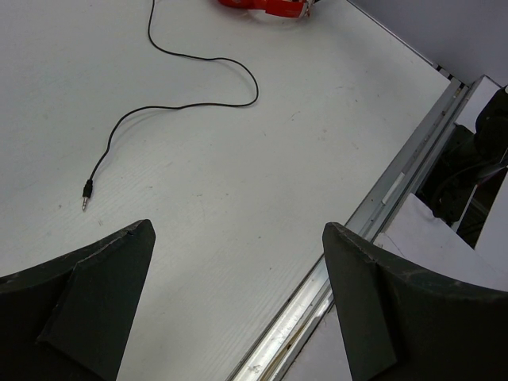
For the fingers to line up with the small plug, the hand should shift 17 centimetres to the left.
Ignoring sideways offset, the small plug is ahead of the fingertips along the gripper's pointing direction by 13 centimetres.
